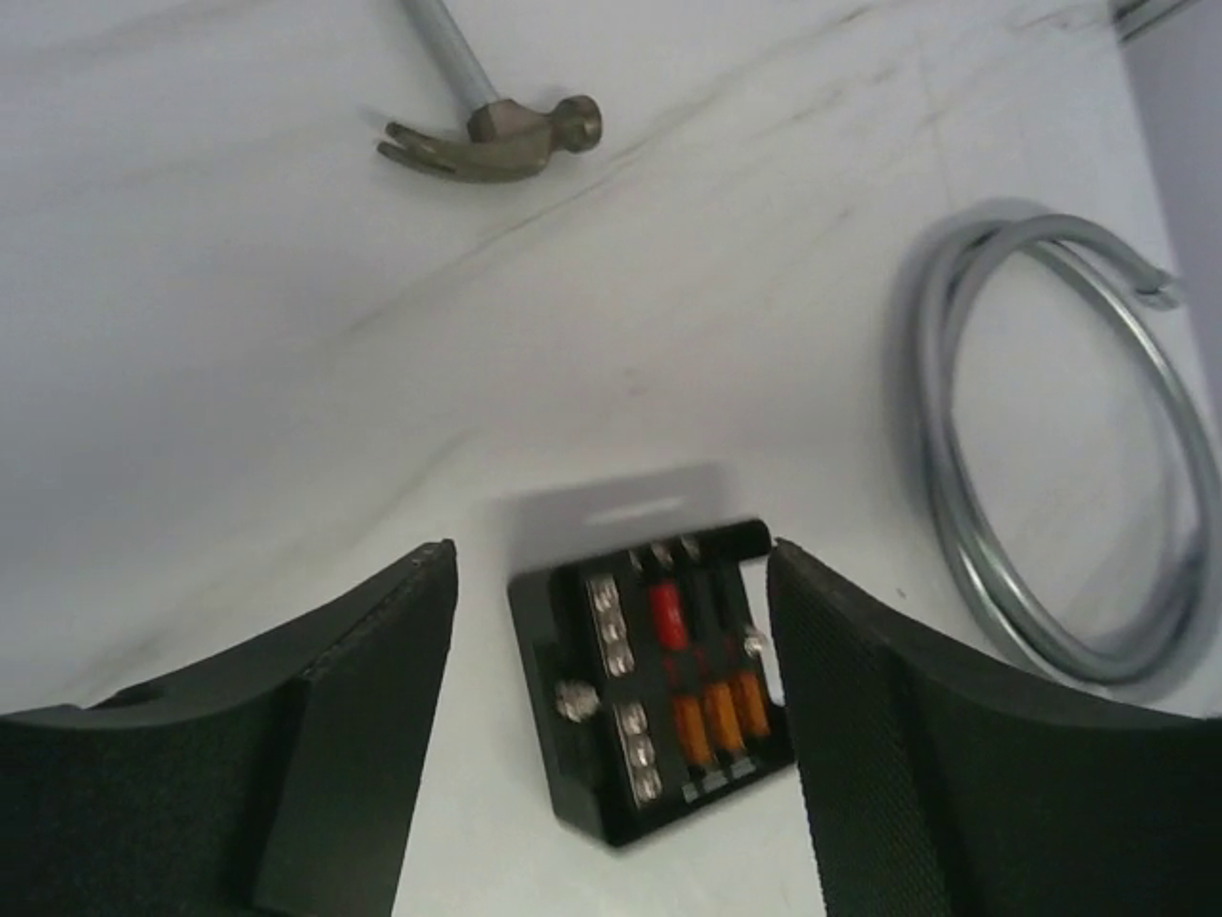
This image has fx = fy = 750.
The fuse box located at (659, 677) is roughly 0.08 m across.
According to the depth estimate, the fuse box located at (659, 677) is 0.24 m from the camera.
